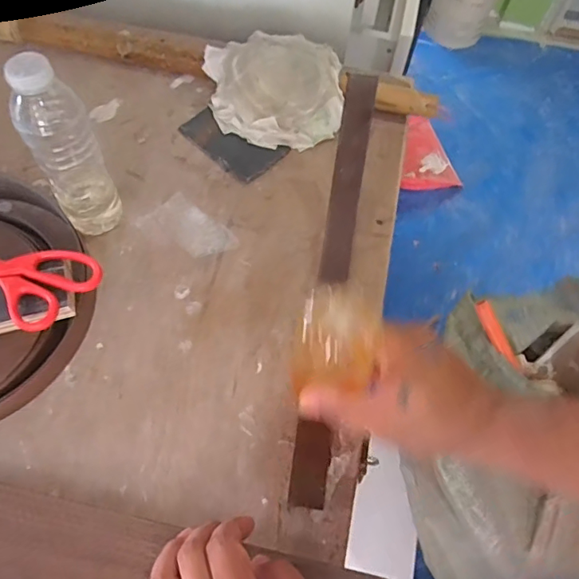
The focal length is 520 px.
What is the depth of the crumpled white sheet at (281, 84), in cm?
61.6
